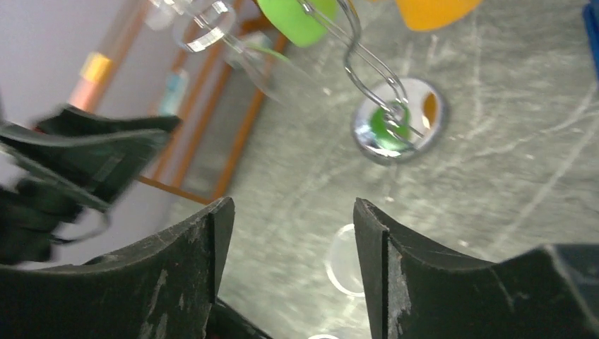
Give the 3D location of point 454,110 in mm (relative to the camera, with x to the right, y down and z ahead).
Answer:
(215, -83, 440)

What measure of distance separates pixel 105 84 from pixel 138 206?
0.339 meters

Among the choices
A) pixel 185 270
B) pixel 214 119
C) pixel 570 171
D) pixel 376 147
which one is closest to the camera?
pixel 185 270

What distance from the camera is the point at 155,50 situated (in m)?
0.667

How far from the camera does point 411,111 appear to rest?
1.499ft

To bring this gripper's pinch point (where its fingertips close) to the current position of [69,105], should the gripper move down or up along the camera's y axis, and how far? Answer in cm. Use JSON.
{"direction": "up", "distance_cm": 8.5}

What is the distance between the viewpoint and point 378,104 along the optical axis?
45.2 centimetres

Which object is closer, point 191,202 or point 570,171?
point 570,171

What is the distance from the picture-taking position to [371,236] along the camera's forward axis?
11.1 cm

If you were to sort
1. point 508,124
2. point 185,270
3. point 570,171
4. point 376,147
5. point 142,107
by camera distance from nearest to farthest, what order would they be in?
point 185,270 → point 570,171 → point 508,124 → point 376,147 → point 142,107

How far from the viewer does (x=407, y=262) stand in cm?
7.4

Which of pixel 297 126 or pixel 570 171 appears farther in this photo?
pixel 297 126

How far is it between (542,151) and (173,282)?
425 mm

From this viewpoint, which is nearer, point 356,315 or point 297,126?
point 356,315

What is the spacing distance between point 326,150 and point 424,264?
0.481m

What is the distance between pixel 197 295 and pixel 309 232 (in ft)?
1.329

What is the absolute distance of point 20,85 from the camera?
520mm

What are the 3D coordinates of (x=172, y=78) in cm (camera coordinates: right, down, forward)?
(-26.9, -18.1, 61.8)

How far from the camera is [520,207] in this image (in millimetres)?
351

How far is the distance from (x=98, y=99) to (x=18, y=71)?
208mm

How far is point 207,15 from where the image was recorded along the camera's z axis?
30.9 cm

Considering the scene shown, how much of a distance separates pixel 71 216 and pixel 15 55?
0.408 m

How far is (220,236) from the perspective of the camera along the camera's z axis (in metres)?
0.129

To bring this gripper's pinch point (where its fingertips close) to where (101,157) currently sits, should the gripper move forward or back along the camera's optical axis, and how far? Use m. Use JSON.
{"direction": "forward", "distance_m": 0.109}

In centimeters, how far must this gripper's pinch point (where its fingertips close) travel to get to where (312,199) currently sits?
37.3

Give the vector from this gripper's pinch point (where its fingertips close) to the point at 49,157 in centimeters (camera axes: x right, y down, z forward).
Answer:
(-20.2, -2.8, 9.8)

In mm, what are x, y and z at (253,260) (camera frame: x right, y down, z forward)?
(-92, 164, 542)
